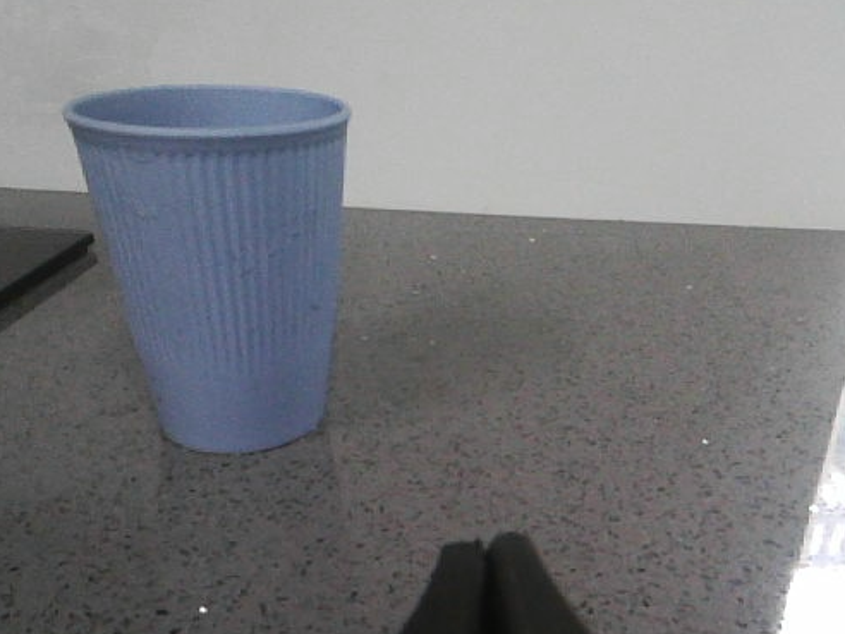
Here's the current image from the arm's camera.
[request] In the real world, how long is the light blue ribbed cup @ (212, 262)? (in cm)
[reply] 12.2cm or so.
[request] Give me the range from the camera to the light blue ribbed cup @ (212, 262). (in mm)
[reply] Roughly 241mm from the viewpoint.
